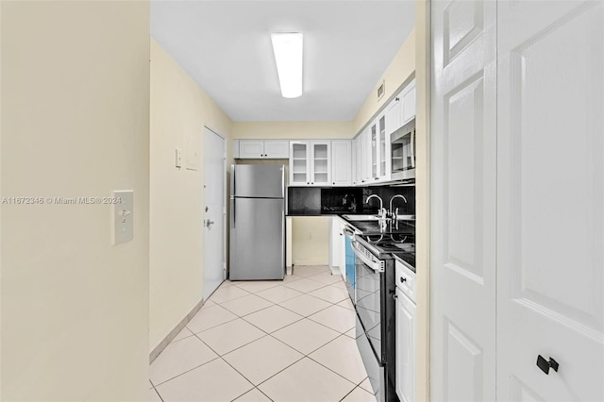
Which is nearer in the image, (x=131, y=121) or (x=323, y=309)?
(x=131, y=121)

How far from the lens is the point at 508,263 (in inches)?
30.6

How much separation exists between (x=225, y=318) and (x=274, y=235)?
1.47 metres

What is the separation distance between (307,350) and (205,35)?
8.31 feet

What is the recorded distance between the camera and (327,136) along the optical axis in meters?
4.76

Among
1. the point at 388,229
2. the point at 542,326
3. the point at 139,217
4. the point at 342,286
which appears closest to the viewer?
the point at 542,326

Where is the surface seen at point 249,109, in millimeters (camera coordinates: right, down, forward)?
(-725, -1260, 4055)

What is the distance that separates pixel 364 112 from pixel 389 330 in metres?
2.86

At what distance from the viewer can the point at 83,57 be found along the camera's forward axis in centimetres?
60

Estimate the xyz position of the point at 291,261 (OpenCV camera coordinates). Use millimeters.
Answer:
(-169, 946, 4555)

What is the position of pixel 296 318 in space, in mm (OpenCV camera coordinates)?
(-52, 1166, 2908)

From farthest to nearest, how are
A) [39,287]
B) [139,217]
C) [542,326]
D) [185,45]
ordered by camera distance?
1. [185,45]
2. [139,217]
3. [542,326]
4. [39,287]

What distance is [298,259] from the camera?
5035mm

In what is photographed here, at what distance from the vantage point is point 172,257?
2576 millimetres

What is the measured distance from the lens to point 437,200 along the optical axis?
3.82 feet

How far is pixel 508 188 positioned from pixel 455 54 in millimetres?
555

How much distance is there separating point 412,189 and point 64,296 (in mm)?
2939

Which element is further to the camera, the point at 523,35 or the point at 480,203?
the point at 480,203

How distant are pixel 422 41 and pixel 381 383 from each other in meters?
1.78

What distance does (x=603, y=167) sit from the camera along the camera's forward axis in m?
0.55

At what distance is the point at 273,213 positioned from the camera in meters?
4.18

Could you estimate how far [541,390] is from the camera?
26.3 inches
